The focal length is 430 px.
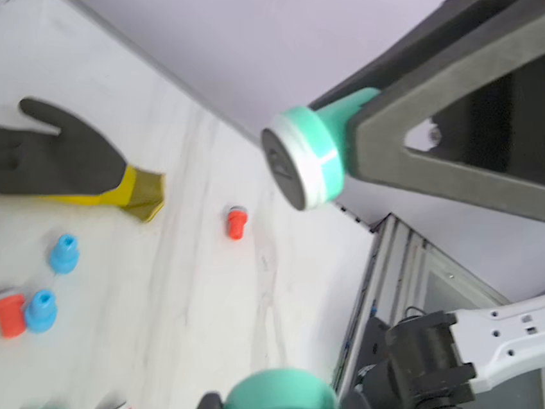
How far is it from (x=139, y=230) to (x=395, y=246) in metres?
0.411

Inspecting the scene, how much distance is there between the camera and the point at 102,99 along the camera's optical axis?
23.81 inches

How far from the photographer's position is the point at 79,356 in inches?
16.35

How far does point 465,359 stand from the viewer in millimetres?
408

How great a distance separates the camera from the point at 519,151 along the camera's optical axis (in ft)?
0.431

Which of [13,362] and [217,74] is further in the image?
[217,74]

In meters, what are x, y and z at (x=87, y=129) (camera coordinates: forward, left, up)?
(0.523, 0.222, 0.086)

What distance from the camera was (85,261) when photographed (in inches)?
18.36

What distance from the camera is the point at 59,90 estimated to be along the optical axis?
0.578 metres

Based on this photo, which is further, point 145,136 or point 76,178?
point 145,136

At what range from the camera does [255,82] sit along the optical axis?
0.717 metres

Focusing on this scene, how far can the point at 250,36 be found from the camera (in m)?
0.672

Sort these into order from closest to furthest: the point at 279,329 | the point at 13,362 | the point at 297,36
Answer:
the point at 13,362, the point at 279,329, the point at 297,36

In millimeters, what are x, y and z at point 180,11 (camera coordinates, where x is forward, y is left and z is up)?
(700, 152, 300)

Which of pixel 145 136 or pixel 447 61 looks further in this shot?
pixel 145 136

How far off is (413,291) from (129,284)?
1.384 ft

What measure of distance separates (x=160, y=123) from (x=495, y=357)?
0.496 m

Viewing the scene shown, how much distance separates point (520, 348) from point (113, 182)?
45.4 centimetres

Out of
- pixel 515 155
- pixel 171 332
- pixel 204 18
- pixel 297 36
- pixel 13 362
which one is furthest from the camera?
pixel 204 18

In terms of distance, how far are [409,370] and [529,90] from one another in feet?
1.147

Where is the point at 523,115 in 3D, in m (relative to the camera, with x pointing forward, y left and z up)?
(0.127, -0.076, 0.026)

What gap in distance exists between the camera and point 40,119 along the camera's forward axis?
0.511m

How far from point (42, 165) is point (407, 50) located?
0.457 meters
